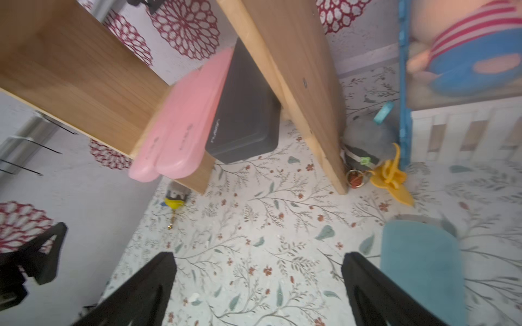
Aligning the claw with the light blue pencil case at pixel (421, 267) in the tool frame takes 20.0 cm right and 12.5 cm down.
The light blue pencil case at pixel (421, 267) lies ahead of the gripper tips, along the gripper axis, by 8.5 cm.
